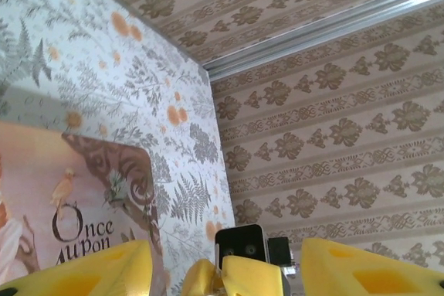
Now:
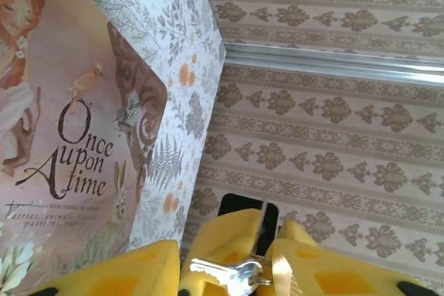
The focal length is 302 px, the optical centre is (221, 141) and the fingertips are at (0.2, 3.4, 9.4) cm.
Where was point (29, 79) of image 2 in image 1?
[13, 215]
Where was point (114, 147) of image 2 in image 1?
[114, 223]
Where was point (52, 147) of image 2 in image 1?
[56, 251]
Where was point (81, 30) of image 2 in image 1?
[40, 154]
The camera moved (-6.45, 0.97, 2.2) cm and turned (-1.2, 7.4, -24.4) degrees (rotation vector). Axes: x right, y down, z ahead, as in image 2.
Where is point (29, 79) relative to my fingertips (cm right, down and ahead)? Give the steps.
Match in image 1: (13, 215)
Lens distortion: small
With the camera's turn undone = (13, 215) rotated by (1.2, -7.4, 24.4) degrees = (-62, 105)
Parallax in x = -62 - 29 = -91 px
Pixels from centre = -62 - 221 = -283 px
Depth = (focal length * move right - pixels from centre * move ahead) / parallax = (302 * (-6.45) - (-283) * 2.2) / (-91) = (-1947.9 - (-622.6)) / (-91) = -1325.3 / (-91) = 14.6 cm
Right of the camera = (x - centre x) * depth / focal length = (29 - 221) * 14.6 / 302 = -9.3 cm
Down from the camera = (y - centre y) * depth / focal length = (79 - 141) * 14.6 / 302 = -3.0 cm
From the fingertips = (right, down, depth) - fingertips = (-9.3, -3.0, 14.6) - (0.2, 3.4, 9.4) = (-9.5, -6.4, 5.2) cm
Between the fingers? no
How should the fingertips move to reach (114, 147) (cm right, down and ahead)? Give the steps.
Match in image 1: (114, 223)
Lens distortion: small
With the camera's turn undone = (114, 223) rotated by (1.2, -7.4, 24.4) degrees = (44, 158)
Parallax in x = 44 - 114 = -70 px
Pixels from centre = 44 - 221 = -177 px
Depth = (focal length * move right - pixels from centre * move ahead) / parallax = (302 * (-6.45) - (-177) * 2.2) / (-70) = (-1947.9 - (-389.4)) / (-70) = -1558.5 / (-70) = 22.3 cm
Right of the camera = (x - centre x) * depth / focal length = (114 - 221) * 22.3 / 302 = -7.9 cm
Down from the camera = (y - centre y) * depth / focal length = (147 - 141) * 22.3 / 302 = 0.4 cm
From the fingertips = (right, down, depth) - fingertips = (-7.9, 0.4, 22.3) - (0.2, 3.4, 9.4) = (-8.1, -3.0, 12.9) cm
Between the fingers? no
